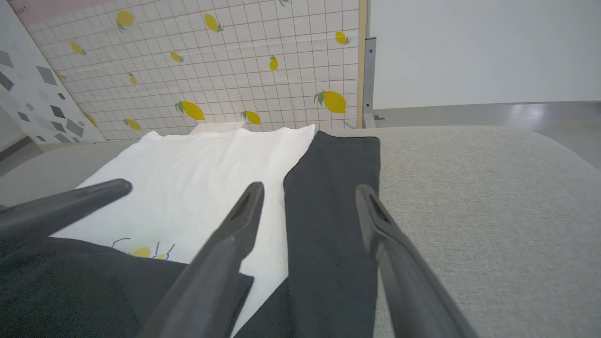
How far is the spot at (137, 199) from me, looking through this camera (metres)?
0.308
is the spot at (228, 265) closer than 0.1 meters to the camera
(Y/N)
Y
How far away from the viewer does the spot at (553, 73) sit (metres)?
0.848
